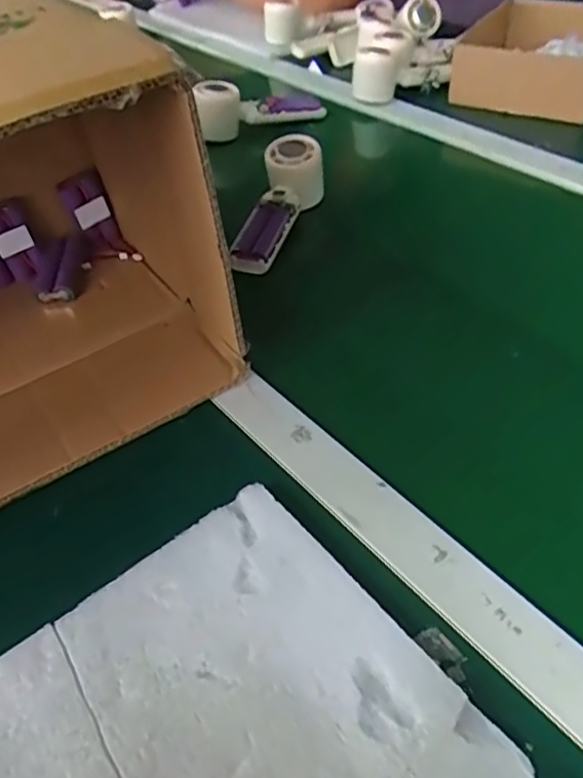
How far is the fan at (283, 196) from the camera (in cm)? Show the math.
Edge pixels: (308, 134), (258, 275)
Actual size ≈ 14.6 cm
Size in pixels = sqrt((308 - 258)^2 + (275 - 134)^2) = 150 px
Focal length ≈ 620 px
Depth = focal length * actual size / size in pixels = 620 * 14.6 / 150 = 60.3 cm
